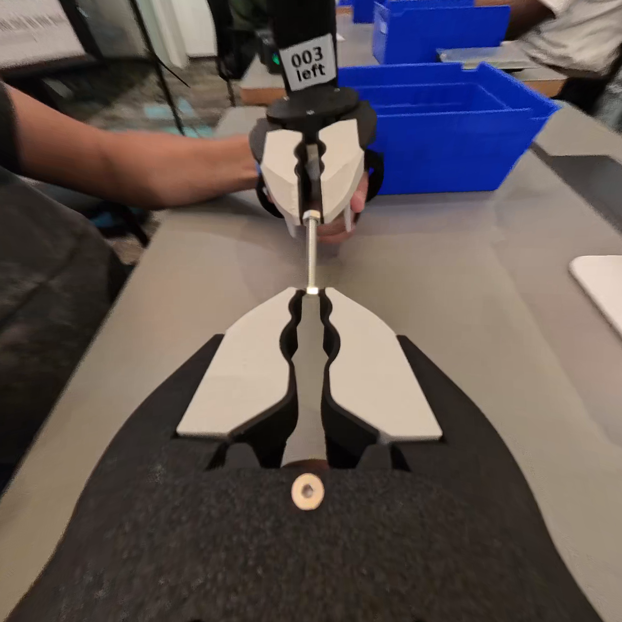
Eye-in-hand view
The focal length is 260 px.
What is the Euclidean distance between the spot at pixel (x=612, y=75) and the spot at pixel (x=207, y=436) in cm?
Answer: 149.9 cm
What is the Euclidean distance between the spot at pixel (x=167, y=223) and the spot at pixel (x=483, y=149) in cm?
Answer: 42.0 cm
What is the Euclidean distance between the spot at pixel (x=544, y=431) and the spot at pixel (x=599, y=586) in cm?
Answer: 8.0 cm
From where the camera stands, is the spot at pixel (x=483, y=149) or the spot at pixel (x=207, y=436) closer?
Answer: the spot at pixel (x=207, y=436)
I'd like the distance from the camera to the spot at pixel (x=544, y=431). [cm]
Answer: 19.0 cm
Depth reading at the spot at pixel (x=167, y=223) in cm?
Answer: 35.5 cm
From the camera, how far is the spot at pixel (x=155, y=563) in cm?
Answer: 4.1 cm
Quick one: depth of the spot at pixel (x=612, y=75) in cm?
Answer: 84.6 cm
